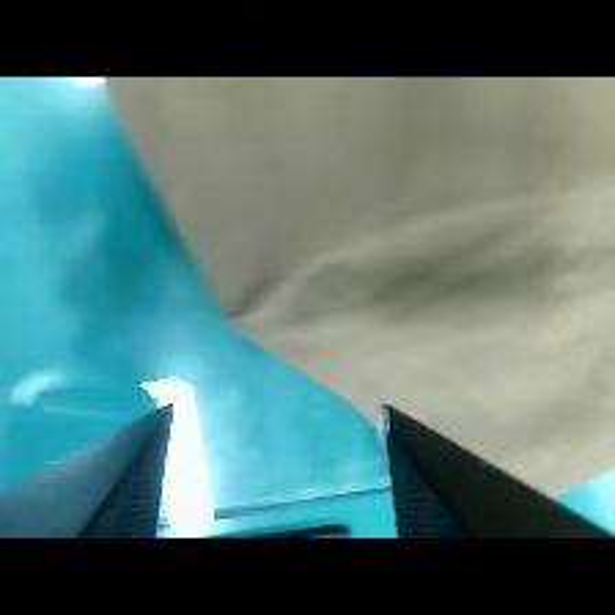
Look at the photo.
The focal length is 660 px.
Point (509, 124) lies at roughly 17.2 centimetres from the camera.
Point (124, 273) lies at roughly 18.7 centimetres from the camera.
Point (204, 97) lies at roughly 15.8 centimetres from the camera.
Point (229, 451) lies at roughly 23.2 centimetres from the camera.
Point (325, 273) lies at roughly 19.1 centimetres from the camera.
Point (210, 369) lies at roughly 21.0 centimetres from the camera.
